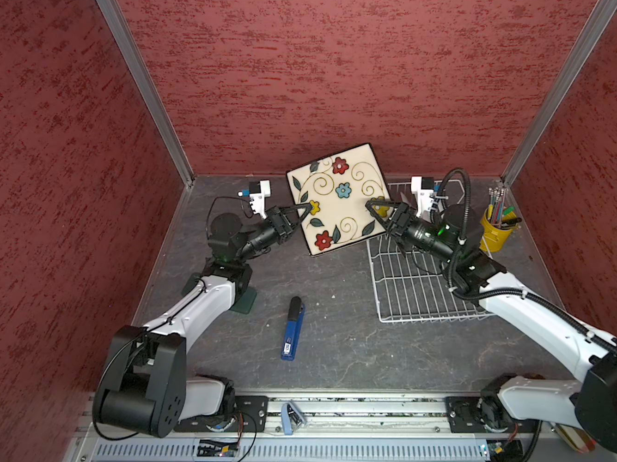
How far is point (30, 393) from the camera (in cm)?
62.0
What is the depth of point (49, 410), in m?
0.66
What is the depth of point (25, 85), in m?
0.61
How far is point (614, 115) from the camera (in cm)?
81.8
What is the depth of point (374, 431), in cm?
73.4
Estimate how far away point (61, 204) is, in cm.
69.1
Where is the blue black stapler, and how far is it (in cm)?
(295, 316), 85.5 cm
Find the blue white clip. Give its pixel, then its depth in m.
(292, 417), 0.730 m
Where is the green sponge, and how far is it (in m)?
(245, 308), 0.905 m
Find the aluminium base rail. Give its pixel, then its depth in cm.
(295, 426), 73.2 cm
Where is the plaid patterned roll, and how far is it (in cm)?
(577, 438), 70.1 cm
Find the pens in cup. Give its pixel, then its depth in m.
(499, 215), 0.999 m
